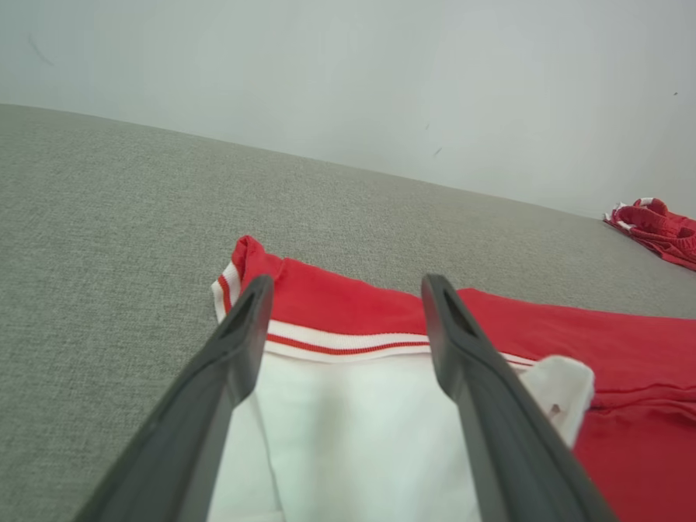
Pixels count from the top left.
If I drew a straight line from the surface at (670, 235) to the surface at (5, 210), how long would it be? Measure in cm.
63.5 cm

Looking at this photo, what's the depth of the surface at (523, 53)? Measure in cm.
Roughly 53.3 cm from the viewpoint.

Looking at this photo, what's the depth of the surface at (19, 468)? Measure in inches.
It's about 4.7 in away.

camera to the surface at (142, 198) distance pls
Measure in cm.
Estimated at 24.6 cm.

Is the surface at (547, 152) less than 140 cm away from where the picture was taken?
Yep

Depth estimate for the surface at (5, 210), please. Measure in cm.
Looks like 20.6 cm.

